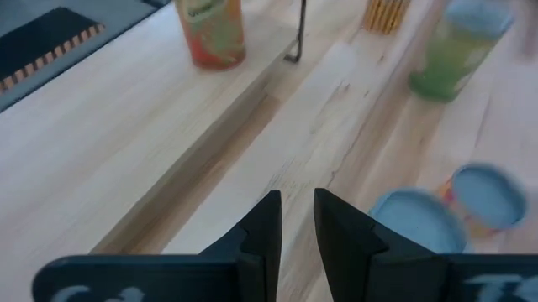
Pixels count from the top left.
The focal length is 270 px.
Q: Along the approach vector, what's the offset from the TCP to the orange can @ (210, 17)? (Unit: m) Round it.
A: ~0.20 m.
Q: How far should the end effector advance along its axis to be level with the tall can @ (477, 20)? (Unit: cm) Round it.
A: ~22 cm.
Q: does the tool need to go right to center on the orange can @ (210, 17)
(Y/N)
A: N.
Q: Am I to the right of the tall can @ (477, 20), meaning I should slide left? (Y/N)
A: N.
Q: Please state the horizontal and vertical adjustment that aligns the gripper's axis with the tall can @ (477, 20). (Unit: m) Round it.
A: 0.20 m right, 0.09 m up.
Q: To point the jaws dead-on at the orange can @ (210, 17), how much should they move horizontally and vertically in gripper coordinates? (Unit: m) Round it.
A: 0.07 m left, 0.09 m up.
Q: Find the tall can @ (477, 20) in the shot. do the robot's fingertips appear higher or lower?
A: Lower.
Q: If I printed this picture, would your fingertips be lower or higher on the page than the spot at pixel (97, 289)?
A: Higher.
